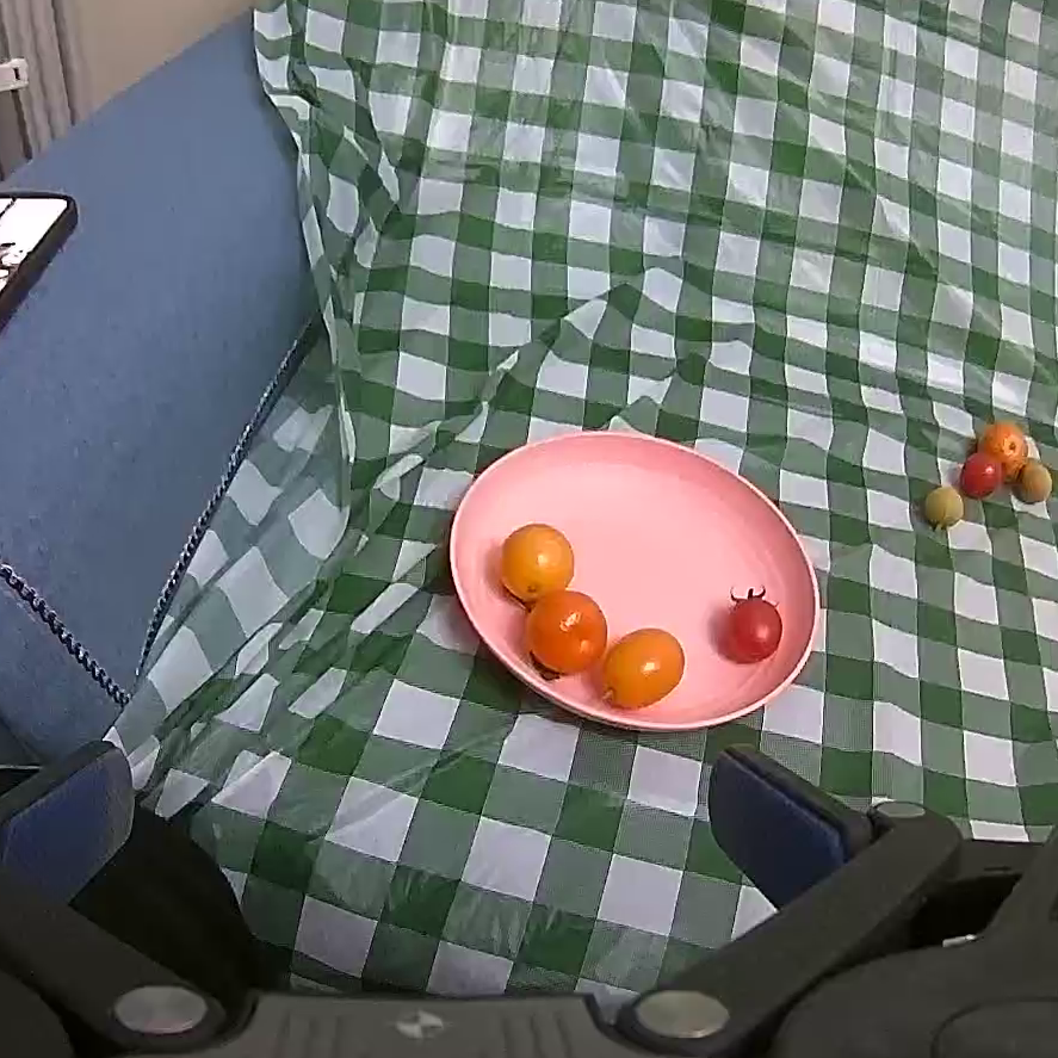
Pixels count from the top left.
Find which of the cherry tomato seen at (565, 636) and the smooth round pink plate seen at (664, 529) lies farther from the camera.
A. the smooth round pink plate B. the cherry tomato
A
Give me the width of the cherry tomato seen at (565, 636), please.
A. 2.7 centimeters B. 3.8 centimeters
B
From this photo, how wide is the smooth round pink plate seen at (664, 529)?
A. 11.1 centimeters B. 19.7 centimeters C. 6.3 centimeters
B
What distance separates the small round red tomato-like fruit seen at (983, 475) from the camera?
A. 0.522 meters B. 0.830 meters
A
